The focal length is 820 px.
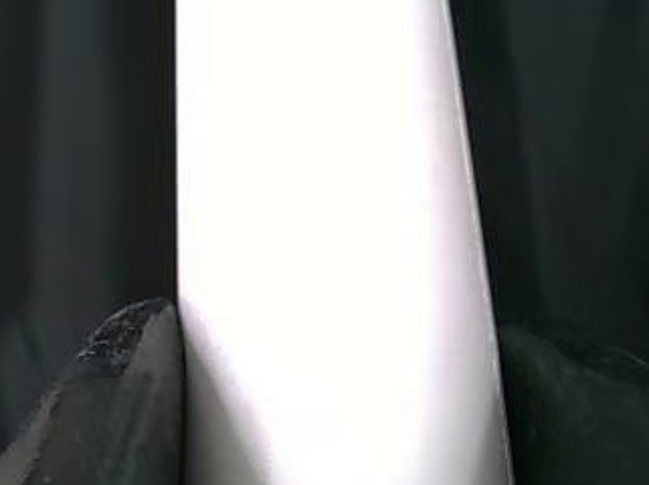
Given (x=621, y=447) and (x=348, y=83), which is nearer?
(x=621, y=447)

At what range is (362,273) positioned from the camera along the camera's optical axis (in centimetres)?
8.7

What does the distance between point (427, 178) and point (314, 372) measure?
0.03 metres

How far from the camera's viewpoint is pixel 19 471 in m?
0.06

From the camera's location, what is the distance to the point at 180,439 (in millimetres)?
84

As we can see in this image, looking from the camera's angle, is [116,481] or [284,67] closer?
[116,481]

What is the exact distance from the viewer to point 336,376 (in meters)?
0.08

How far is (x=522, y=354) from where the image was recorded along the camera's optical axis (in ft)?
0.27

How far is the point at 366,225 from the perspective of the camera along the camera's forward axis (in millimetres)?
90

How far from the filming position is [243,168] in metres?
0.10

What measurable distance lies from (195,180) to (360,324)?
3.2cm

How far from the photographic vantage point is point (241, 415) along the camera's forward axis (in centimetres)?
8.3

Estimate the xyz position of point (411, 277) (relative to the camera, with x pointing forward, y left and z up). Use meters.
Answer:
(0.087, -0.009, -0.004)

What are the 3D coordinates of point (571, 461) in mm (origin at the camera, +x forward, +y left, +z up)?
(72, -21, -19)

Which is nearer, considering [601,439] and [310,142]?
[601,439]

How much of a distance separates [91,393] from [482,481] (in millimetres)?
38

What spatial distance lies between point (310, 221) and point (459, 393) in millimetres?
24

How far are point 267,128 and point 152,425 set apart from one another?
0.131 feet

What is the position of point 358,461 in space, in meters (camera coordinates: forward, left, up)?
(0.078, -0.003, -0.021)

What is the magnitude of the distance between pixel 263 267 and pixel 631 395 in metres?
0.04

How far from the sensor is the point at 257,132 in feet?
0.32
